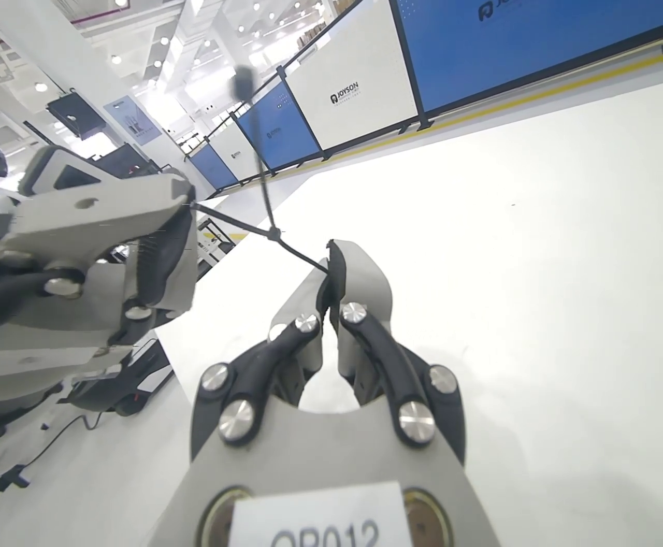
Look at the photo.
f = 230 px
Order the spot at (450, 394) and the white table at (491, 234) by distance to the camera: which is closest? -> The spot at (450, 394), it seems.
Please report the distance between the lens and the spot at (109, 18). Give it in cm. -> Around 305.0 centimeters.
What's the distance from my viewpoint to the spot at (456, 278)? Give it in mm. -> I'd estimate 230 millimeters.
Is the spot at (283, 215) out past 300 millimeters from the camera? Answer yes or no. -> Yes.
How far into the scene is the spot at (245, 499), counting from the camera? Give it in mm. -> Close to 45 millimeters.
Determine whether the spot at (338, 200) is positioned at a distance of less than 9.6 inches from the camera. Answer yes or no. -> No.
